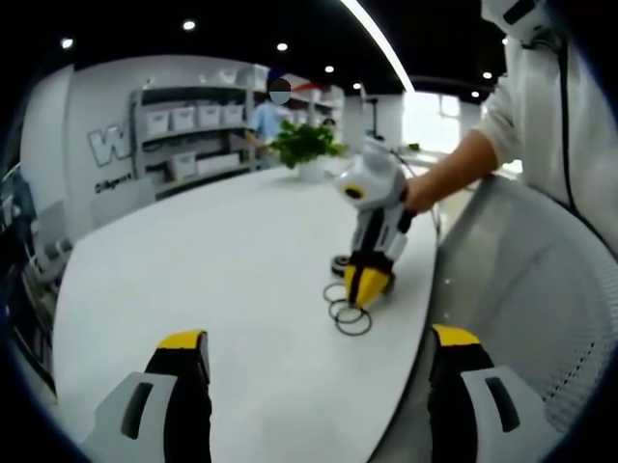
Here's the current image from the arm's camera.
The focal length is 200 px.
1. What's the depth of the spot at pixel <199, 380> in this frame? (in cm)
6.1 centimetres
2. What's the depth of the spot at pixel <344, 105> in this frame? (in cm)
462.8 centimetres
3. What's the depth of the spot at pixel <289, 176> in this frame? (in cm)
112.6 centimetres
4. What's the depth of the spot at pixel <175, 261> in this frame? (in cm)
34.9 centimetres
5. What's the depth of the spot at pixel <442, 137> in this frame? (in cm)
381.8 centimetres
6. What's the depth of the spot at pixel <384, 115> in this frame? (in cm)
441.4 centimetres
